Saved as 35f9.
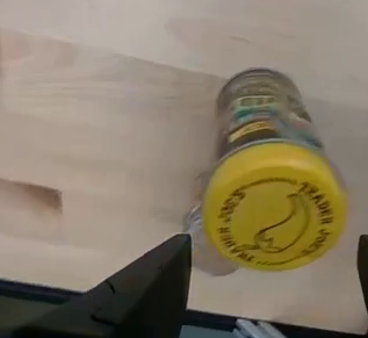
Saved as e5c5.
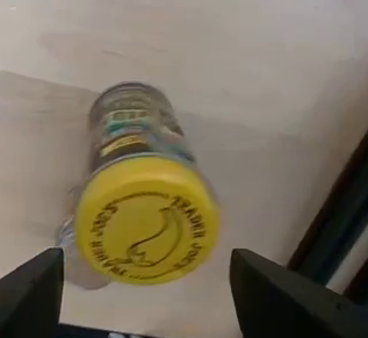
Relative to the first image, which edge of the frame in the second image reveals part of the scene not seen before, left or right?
Right
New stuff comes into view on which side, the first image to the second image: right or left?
Right
